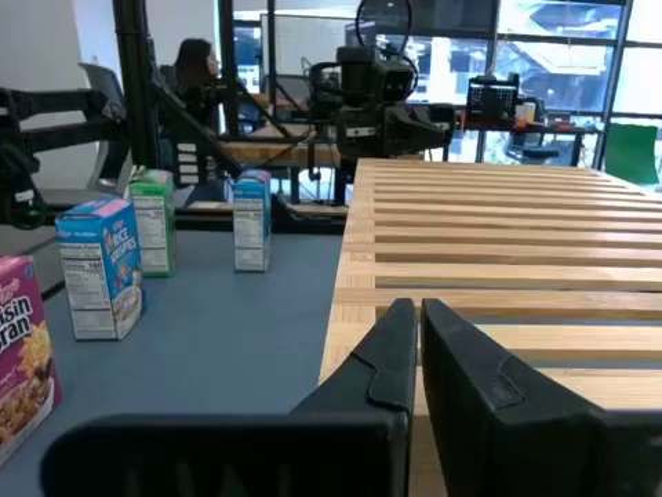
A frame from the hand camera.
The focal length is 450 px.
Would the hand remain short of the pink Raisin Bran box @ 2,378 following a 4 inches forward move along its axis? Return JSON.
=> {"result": true}
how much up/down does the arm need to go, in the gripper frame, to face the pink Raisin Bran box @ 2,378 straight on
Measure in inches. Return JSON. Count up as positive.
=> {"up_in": -4.9}
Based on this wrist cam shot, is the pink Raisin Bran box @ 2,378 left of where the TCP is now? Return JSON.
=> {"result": true}
